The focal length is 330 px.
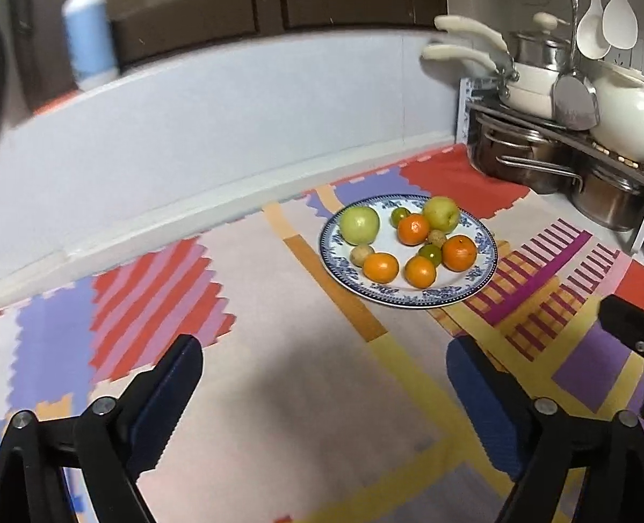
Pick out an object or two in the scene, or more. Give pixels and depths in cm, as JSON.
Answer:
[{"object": "patterned mat", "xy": [275, 394], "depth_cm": 26.5}, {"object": "blue-and-white plate", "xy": [482, 270], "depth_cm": 34.1}]

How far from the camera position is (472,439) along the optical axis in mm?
211

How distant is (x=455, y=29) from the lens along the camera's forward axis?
15.43 inches

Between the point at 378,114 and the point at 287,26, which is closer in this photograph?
the point at 287,26

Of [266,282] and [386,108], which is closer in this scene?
[266,282]

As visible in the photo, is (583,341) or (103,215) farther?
(103,215)

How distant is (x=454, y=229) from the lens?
40.0cm

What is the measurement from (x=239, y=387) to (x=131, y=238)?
27.4 centimetres

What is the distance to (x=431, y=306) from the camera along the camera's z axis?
0.308 metres

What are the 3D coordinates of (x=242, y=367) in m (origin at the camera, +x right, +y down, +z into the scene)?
(-0.073, 0.098, 0.288)

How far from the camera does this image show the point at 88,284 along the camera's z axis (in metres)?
0.381

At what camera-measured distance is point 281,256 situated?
0.409 m

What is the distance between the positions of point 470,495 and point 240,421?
0.190 metres

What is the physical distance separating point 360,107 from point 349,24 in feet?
0.515

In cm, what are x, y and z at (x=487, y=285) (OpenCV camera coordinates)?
(18.5, 2.9, 33.7)

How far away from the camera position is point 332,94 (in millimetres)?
445

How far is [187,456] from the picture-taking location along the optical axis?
21.8 cm

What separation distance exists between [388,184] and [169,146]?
0.340 m
